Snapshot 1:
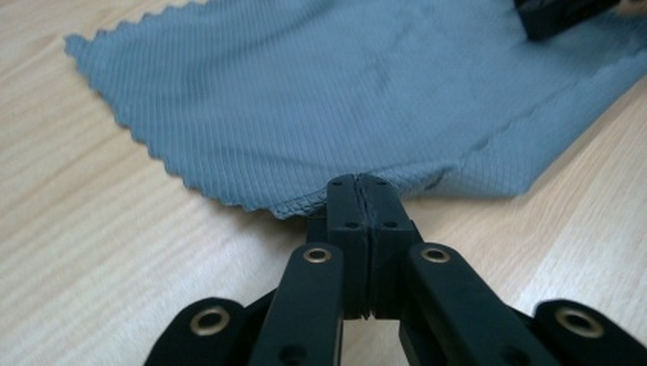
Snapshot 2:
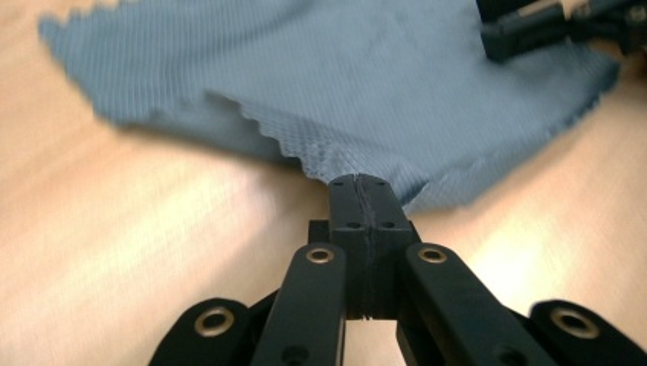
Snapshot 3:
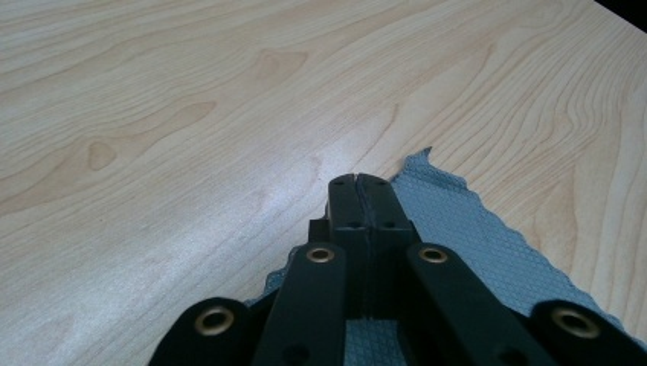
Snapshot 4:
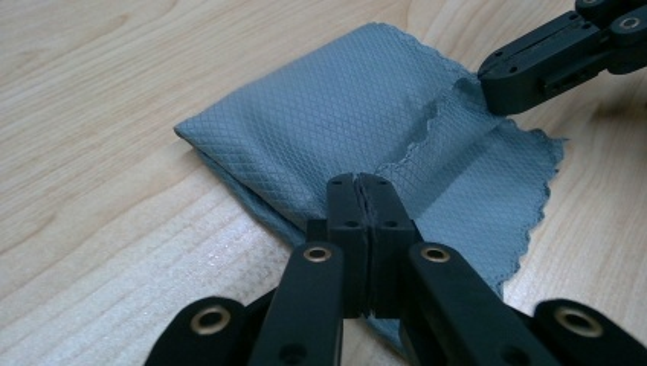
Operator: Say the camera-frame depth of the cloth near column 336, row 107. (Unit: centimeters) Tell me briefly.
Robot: The cloth near column 336, row 107 sits about 13.7 cm away.
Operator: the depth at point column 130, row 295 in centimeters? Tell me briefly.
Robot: 10.8 cm or so.
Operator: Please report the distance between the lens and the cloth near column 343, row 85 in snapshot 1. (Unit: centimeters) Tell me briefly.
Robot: 17.1 cm.
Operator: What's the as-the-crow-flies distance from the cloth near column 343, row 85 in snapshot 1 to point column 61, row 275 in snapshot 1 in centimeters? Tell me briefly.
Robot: Roughly 14.7 cm in a straight line.
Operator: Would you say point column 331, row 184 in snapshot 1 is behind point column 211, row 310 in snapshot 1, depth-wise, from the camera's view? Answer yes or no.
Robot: yes
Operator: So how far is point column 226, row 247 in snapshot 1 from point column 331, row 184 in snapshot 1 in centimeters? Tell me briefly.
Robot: It comes to 5.4 cm.
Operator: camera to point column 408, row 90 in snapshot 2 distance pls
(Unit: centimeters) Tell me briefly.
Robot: 19.1 cm or so.
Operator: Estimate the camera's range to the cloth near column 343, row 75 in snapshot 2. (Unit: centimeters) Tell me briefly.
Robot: 19.2 cm, roughly.
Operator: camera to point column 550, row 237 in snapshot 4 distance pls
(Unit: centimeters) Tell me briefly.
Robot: 13.5 cm, roughly.
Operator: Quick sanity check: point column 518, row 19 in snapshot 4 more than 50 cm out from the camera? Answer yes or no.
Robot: no
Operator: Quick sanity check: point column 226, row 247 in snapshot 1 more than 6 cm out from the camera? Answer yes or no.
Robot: yes
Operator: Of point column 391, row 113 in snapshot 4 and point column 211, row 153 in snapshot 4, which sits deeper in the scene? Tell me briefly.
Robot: Point column 391, row 113 in snapshot 4 is further away.
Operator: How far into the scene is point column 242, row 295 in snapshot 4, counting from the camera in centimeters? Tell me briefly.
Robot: Roughly 11.1 cm from the viewpoint.
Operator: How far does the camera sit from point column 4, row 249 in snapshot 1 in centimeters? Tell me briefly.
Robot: Estimated at 12.9 cm.
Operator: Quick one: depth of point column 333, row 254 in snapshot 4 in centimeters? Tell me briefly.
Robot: The depth is 7.1 cm.
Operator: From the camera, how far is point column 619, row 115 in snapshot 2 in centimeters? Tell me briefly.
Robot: 19.9 cm from the camera.
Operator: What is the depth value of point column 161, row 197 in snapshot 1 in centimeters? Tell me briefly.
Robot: It's roughly 14.0 cm from the lens.
